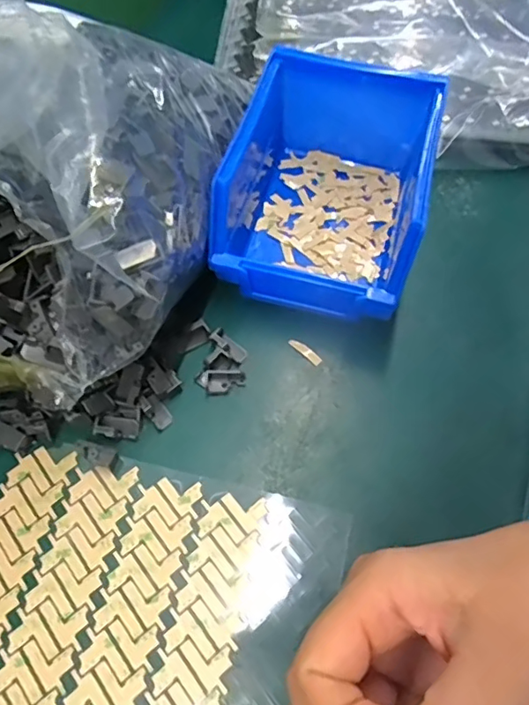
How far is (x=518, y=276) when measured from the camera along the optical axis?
1.067 ft

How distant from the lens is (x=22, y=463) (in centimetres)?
27.3

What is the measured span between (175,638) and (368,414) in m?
0.143

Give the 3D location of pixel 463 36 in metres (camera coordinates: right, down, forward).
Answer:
(0.151, -0.240, 0.406)

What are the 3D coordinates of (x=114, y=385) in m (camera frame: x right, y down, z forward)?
(-0.079, 0.017, 0.279)

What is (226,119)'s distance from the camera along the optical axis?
11.62 inches

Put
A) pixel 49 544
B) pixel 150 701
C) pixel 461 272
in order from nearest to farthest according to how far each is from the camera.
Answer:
pixel 150 701, pixel 49 544, pixel 461 272

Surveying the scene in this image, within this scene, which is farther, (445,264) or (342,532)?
(445,264)

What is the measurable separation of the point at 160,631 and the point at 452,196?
1.021ft

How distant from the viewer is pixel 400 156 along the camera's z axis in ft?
1.140

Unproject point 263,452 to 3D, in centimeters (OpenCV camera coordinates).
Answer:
(-0.1, 5.2, 27.7)

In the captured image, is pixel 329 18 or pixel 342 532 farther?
pixel 329 18

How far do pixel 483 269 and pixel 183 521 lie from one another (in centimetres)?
23.5

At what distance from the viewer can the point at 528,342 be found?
30.1 centimetres

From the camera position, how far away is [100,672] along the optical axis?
0.231 m

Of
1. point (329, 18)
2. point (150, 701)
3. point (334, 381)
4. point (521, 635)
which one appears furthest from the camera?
point (329, 18)

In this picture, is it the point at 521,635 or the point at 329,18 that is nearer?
the point at 521,635

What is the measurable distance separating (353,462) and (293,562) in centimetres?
5.8

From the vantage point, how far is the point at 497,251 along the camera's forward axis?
339 millimetres

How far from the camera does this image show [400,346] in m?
0.308

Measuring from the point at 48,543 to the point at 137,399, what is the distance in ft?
0.262

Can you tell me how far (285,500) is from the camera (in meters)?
0.264

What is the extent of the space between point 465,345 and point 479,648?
19.4 cm
